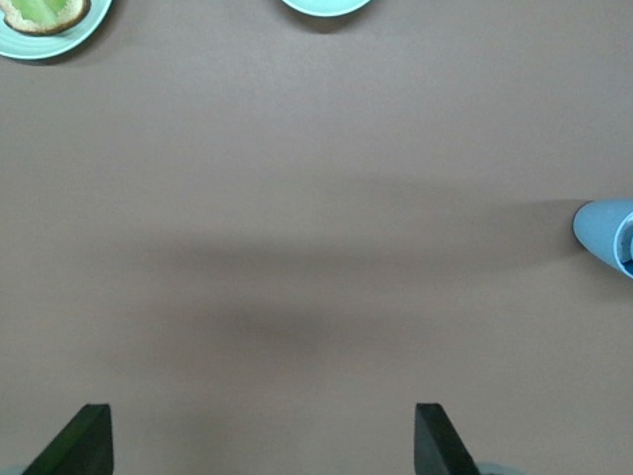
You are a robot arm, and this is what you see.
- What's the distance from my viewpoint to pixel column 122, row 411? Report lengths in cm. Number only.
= 63.5
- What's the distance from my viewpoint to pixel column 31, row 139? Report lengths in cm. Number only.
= 56.4
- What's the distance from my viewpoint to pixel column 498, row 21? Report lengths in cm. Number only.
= 55.2
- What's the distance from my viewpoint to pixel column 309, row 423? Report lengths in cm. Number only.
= 64.5
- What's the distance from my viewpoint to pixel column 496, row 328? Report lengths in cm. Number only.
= 62.5
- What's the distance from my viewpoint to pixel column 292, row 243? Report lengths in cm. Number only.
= 59.6
